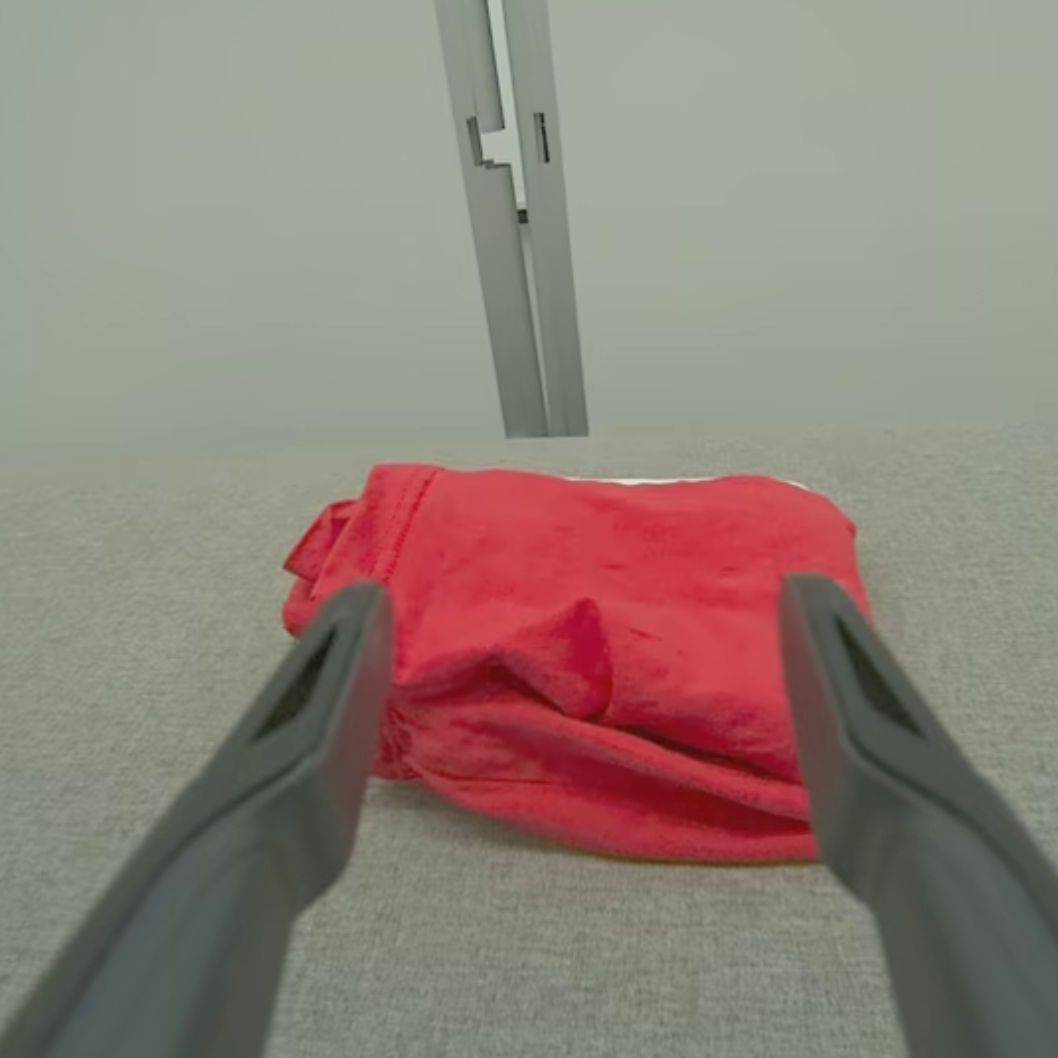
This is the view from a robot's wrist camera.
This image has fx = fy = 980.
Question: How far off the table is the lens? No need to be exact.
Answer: 21 cm

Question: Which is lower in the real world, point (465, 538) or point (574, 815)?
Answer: point (574, 815)

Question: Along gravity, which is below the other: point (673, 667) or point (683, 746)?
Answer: point (683, 746)

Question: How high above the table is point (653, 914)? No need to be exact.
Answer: 0 cm

